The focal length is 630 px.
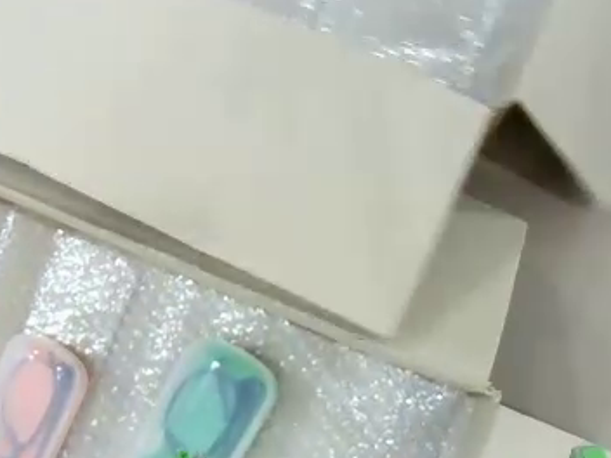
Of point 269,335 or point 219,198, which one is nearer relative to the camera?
point 219,198

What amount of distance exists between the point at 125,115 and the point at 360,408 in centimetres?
21.8

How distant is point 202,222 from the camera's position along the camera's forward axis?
296 mm

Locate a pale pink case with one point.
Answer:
(14, 441)

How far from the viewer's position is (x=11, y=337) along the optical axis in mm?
410

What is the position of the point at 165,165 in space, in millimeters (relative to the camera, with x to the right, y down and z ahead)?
(-69, -32, 305)

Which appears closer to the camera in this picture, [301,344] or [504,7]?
[301,344]

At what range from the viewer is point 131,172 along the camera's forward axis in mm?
305

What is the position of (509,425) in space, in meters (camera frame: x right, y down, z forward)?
(0.092, 0.088, 0.264)

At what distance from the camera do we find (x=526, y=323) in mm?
371

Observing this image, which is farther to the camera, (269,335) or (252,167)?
(269,335)

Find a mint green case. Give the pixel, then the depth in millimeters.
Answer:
[197, 431], 370 millimeters

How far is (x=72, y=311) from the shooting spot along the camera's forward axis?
0.410 metres

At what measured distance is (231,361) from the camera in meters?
0.379

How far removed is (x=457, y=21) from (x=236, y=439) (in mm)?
314

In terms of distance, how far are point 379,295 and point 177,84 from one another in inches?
5.88

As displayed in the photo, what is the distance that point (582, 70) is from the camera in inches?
12.82

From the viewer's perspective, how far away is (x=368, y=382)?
0.375 m

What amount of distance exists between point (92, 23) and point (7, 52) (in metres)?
0.054
